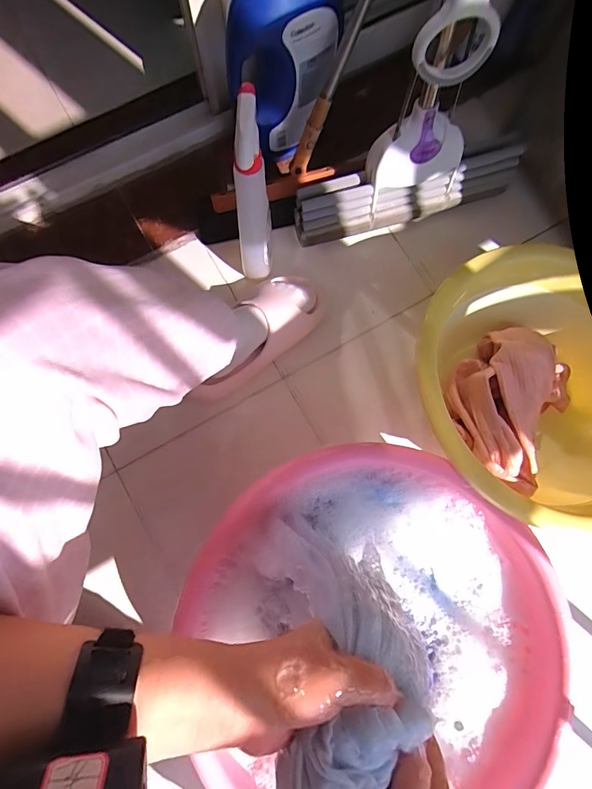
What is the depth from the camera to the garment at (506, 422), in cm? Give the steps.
Opposite edges: (539, 333), (487, 470)
Physical span parallel to the image plane ~ 21.4 cm
Span in pixels = sqrt((539 - 487)**2 + (470 - 333)**2) = 147 px
Focal length ~ 430 px
Distance = focal length * physical span / span in pixels = 430 * 21.4 / 147 = 62.6 cm
